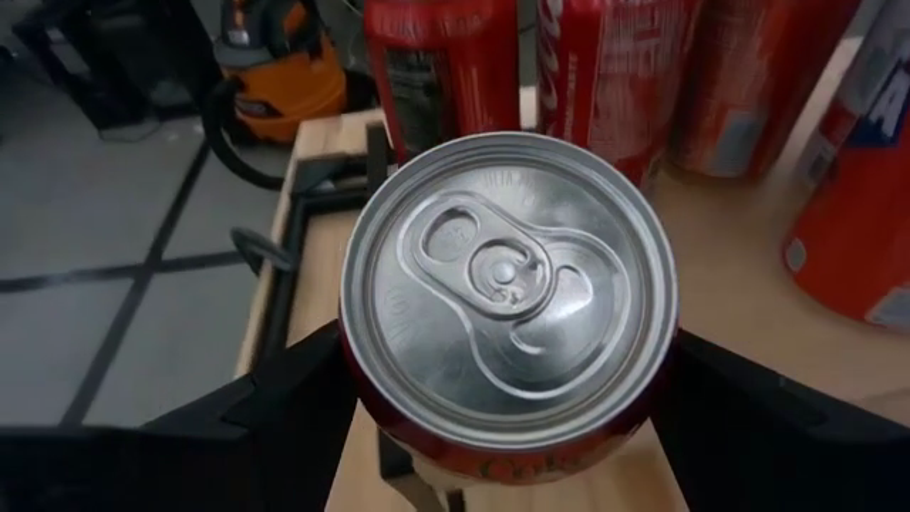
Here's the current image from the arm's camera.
how far is the orange can located at (848, 239) in front of gripper along the direction its pointing
A. 6.5cm
B. 3.3cm
A
Distance of the red can located at (612, 41) from the lens?
A. 24.2cm
B. 33.9cm
C. 47.6cm
D. 17.2cm
D
Determine whether the red can located at (612, 41) is positioned to the right of the gripper in the frame.
A. Yes
B. No
A
Sideways move to line up with the orange can located at (848, 239), please.
A. right: 13.4cm
B. left: 13.4cm
A
